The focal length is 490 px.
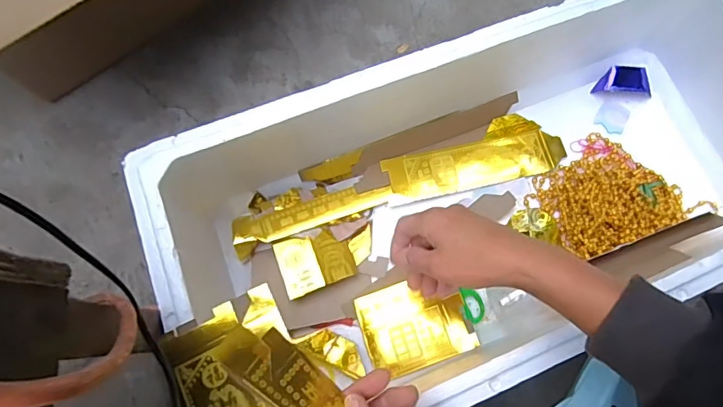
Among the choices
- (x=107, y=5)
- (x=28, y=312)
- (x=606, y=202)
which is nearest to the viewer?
(x=28, y=312)

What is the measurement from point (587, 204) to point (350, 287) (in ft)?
1.009

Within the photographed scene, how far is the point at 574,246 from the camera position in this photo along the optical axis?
0.567m

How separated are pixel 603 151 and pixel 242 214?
475mm

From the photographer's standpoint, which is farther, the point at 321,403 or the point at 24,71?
the point at 24,71

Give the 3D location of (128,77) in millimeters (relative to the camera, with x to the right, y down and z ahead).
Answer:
(-328, -183, 749)

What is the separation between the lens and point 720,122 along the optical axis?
55.9cm

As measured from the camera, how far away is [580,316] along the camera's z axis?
32.7cm

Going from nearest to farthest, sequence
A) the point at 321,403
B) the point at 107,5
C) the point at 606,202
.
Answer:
1. the point at 321,403
2. the point at 606,202
3. the point at 107,5

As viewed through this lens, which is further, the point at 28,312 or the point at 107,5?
the point at 107,5

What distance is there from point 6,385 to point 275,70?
61.7 centimetres

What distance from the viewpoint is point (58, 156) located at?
732mm

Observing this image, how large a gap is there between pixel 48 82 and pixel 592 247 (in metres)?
0.745

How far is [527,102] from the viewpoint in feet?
2.084

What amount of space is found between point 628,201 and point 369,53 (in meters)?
0.420

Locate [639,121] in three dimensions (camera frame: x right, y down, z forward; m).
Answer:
(0.410, -0.120, 0.658)

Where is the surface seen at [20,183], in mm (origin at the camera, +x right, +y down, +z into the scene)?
(-439, -30, 715)

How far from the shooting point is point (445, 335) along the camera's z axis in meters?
0.559

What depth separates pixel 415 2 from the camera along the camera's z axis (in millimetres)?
737

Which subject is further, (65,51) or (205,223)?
(65,51)

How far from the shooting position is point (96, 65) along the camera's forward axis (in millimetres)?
735

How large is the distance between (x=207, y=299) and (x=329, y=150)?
0.780 feet

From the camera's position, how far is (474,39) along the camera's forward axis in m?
0.524
